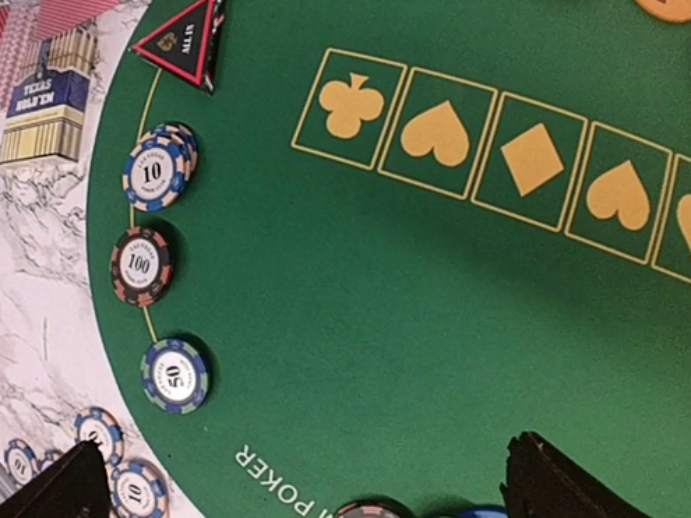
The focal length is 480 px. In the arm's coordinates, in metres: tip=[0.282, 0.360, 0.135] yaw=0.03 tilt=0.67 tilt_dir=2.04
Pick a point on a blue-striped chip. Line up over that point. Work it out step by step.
Blue-striped chip: at (173, 366)
Going straight down, the gripper lands at: (393, 380)
Offset right in the picture ≈ -0.110 m
Offset up in the picture ≈ 0.003 m
Picture right, in the arm's axes = (cos(yaw), sin(yaw)) = (cos(0.03), sin(0.03)) = (1.000, 0.030)
Picture up, in the arm's axes = (-sin(yaw), cos(yaw)) = (-0.030, 1.000)
Move = offset right × picture right + offset up × picture up = -0.110 × (1.000, 0.030) + 0.003 × (-0.030, 1.000) = (-0.110, 0.000) m
New position = tip + move = (0.282, 0.360) + (-0.110, 0.000) = (0.172, 0.360) m
Distance to move = √((-0.110)² + 0.000²) = 0.110 m
Lined up already (within 0.02 m)? 0.110 ≥ 0.02, so no
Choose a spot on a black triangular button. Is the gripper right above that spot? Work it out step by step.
Black triangular button: at (183, 45)
Going straight down, the gripper lands at: (393, 380)
Offset right in the picture ≈ -0.107 m
Offset up in the picture ≈ 0.178 m
Picture right, in the arm's axes = (cos(yaw), sin(yaw)) = (cos(0.03), sin(0.03)) = (1.000, 0.030)
Picture up, in the arm's axes = (-sin(yaw), cos(yaw)) = (-0.030, 1.000)
Move = offset right × picture right + offset up × picture up = -0.107 × (1.000, 0.030) + 0.178 × (-0.030, 1.000) = (-0.112, 0.175) m
New position = tip + move = (0.282, 0.360) + (-0.112, 0.175) = (0.170, 0.535) m
Distance to move = √((-0.112)² + 0.175²) = 0.208 m
Lined up (within 0.02 m)? 0.208 ≥ 0.02, so no
